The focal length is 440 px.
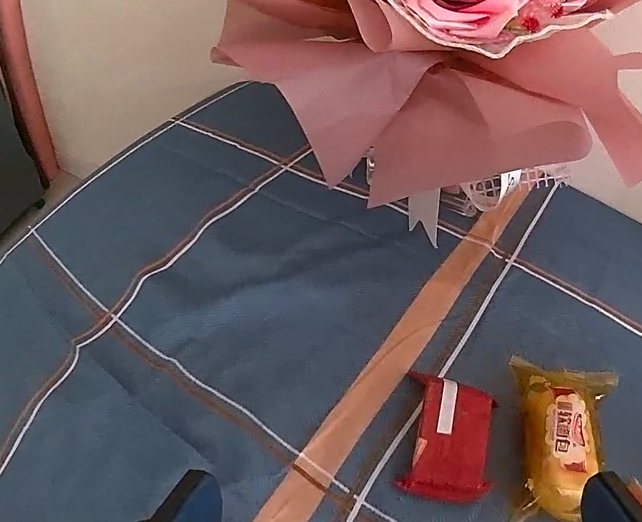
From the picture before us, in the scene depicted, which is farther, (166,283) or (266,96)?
(266,96)

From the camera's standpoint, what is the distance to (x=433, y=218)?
303 mm

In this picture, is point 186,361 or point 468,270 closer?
point 186,361

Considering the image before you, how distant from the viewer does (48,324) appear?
0.314 m

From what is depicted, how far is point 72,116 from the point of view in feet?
3.279

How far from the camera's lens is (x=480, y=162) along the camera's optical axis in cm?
22.7

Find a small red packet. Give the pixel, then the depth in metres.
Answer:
(450, 440), 0.214 metres

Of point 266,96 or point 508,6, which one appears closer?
point 508,6

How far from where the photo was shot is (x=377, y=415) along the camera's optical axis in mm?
249

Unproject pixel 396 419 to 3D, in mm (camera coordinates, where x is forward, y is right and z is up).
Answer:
(247, 44, -94)

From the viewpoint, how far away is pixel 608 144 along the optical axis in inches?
8.81

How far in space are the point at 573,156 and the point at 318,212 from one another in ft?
0.743

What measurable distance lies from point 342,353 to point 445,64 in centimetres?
19.4

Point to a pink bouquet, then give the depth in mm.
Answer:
[457,3], 192 mm

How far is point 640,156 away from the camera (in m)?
0.227

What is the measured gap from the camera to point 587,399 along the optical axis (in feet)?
0.684

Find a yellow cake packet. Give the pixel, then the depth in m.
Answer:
(558, 446), 0.188 m

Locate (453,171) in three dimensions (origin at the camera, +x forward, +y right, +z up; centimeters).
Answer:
(23.8, 7.2, 5.2)

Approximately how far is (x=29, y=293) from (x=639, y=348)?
0.517m

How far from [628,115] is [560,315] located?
0.517 feet
